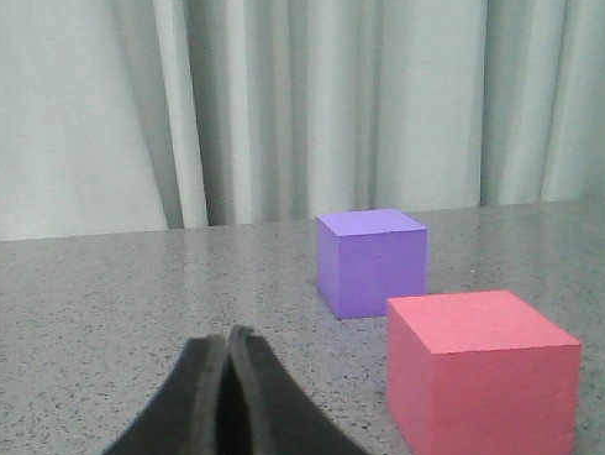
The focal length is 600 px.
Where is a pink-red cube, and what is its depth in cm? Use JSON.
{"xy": [483, 377], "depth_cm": 24.3}
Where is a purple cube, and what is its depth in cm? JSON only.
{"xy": [373, 250], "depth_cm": 40.4}
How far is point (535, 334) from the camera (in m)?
0.249
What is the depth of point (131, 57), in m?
0.640
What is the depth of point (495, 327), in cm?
25.8
